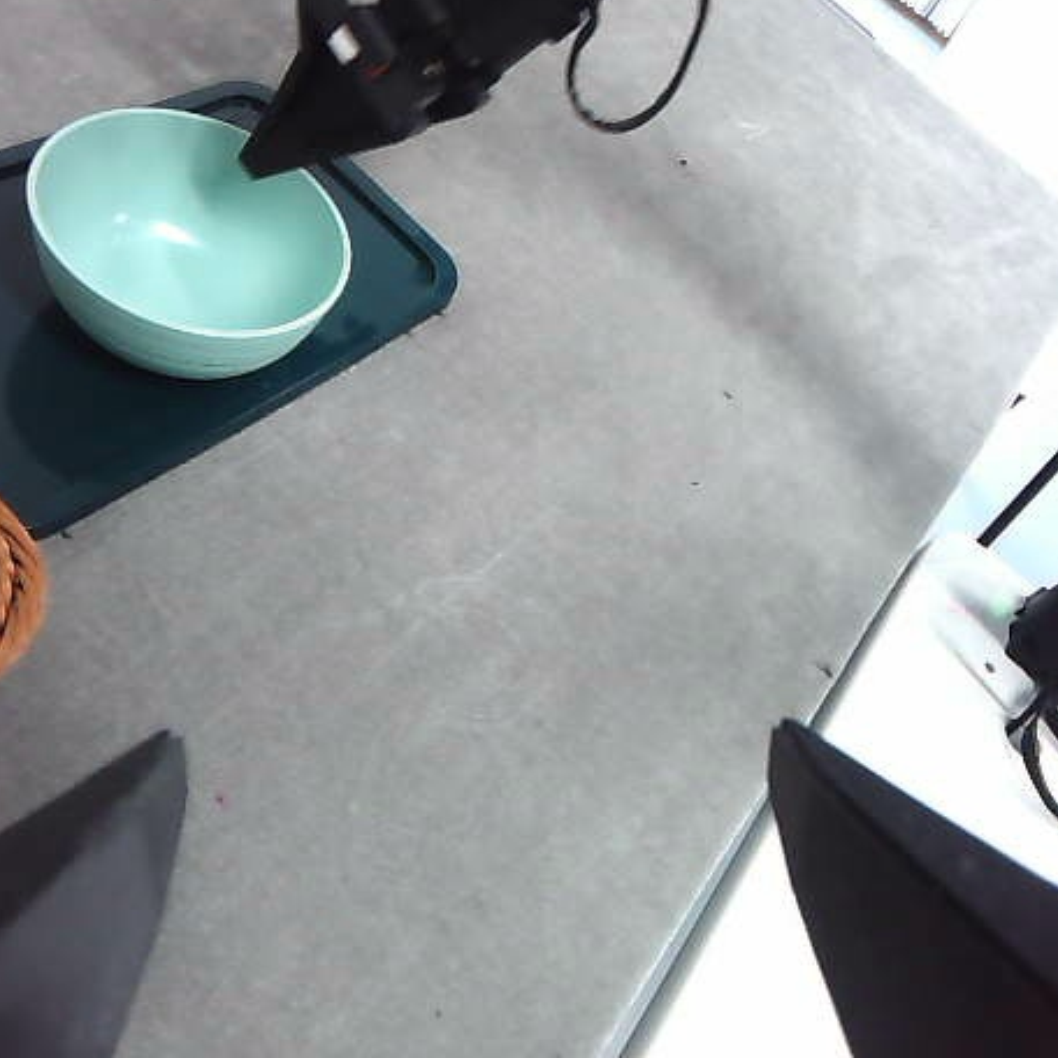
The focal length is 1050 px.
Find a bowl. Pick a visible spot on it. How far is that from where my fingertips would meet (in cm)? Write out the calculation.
Where the fingertips would meet: pixel (490, 756), depth ≈ 12.3 cm
Bowl: pixel (189, 233), depth ≈ 46.9 cm
Ahead = object depth - fingertip depth = 46.9 - 12.3 = 34.6 cm
Right of the fingertips ≈ -13.1 cm
Down from the fingertips ≈ -14.9 cm
Total distance = sqrt(ahead^2 + right^2 + down^2) = sqrt(34.6^2 + (-13.1)^2 + (-14.9)^2) = 39.9 cm
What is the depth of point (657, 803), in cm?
41.2
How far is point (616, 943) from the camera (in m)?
0.374
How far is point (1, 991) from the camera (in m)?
0.084
